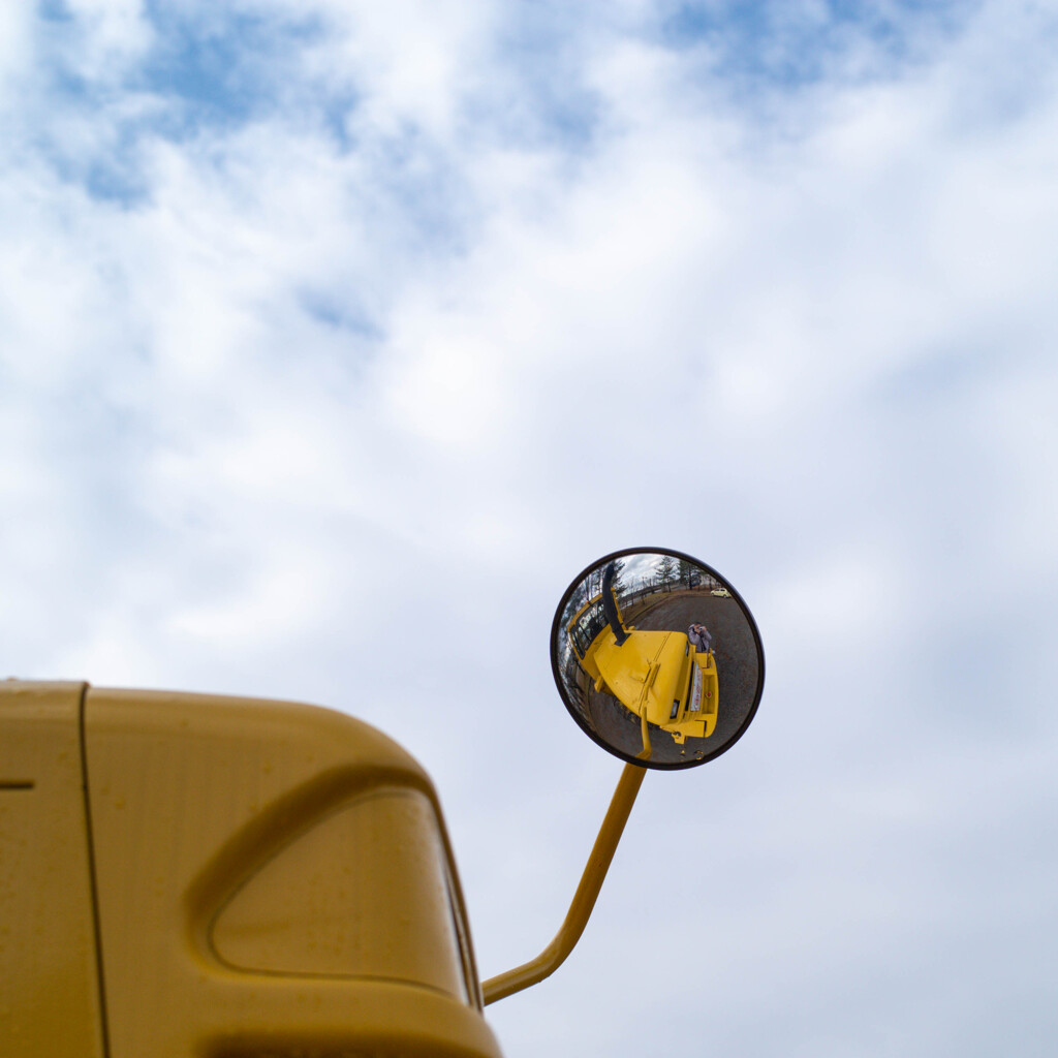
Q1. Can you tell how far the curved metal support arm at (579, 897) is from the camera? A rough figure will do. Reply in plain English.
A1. It's roughly 45 inches from the lens.

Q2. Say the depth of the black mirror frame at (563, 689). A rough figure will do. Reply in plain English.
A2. Its depth is about 50 inches.

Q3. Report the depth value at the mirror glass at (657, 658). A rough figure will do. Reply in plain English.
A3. It's 47 inches away.

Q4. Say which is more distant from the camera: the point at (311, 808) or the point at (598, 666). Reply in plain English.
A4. The point at (598, 666), I'd say.

